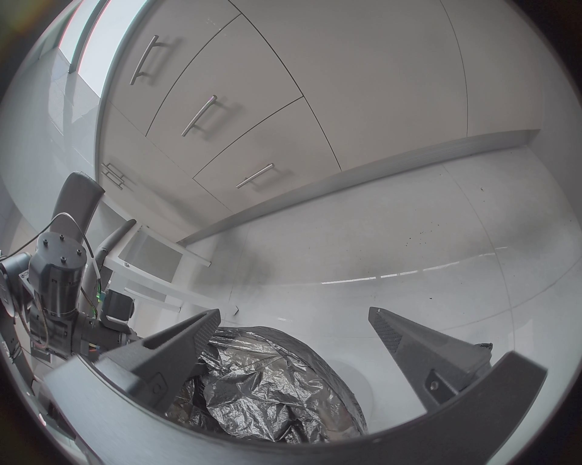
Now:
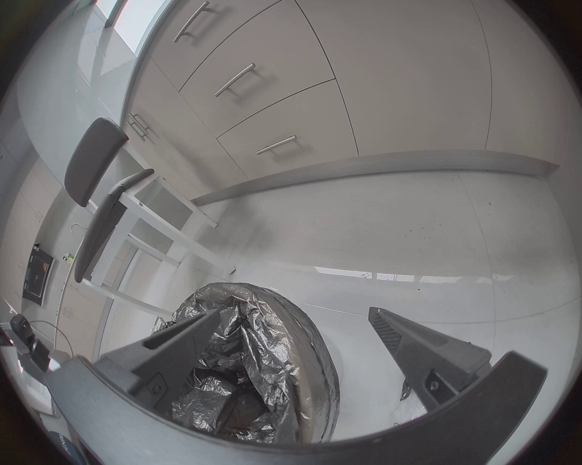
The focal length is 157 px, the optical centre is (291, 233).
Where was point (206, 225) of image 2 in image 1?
[199, 265]
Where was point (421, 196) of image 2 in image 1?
[412, 198]
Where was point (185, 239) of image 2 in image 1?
[178, 290]
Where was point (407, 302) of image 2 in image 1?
[421, 313]
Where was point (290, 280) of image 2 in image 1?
[297, 313]
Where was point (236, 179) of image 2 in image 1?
[221, 214]
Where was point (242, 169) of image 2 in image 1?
[225, 204]
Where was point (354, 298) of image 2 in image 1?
[366, 320]
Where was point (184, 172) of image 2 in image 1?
[168, 215]
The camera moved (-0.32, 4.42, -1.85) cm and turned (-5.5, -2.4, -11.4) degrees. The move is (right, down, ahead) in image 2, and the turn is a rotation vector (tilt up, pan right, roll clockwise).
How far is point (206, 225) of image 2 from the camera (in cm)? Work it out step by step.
Same point in image 1: (199, 265)
Lens distortion: too large to triangulate
Depth by eye: about 86.6 cm
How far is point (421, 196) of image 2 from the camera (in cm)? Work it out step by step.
Same point in image 1: (412, 198)
Lens distortion: too large to triangulate
Depth by eye: about 36.5 cm
